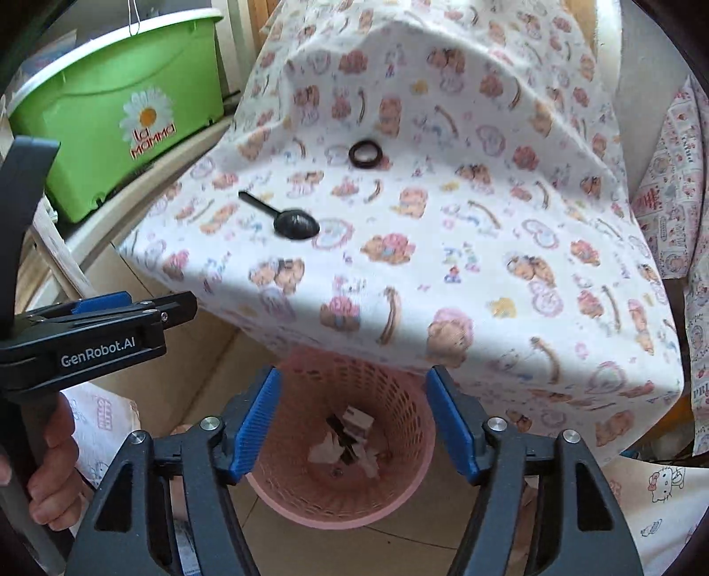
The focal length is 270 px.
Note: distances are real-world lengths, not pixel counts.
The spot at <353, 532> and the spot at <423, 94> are 649 mm apart.
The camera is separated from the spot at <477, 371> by 130 mm.
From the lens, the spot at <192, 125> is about 375 mm away.
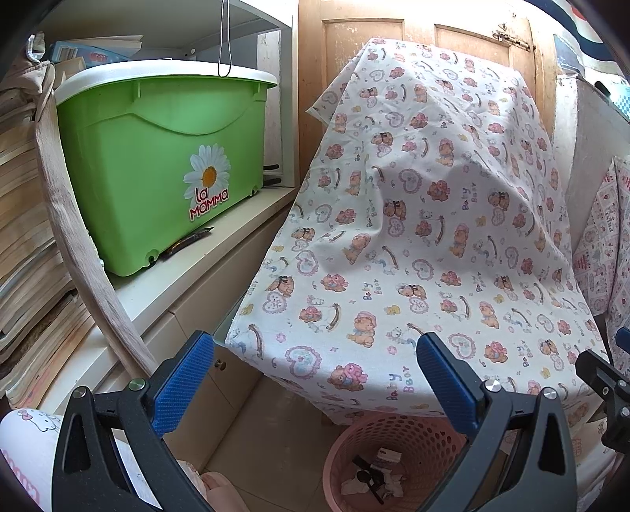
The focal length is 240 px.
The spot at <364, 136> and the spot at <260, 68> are 350 mm apart.
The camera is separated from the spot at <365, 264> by 320 mm.
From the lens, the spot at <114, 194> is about 199 mm away.
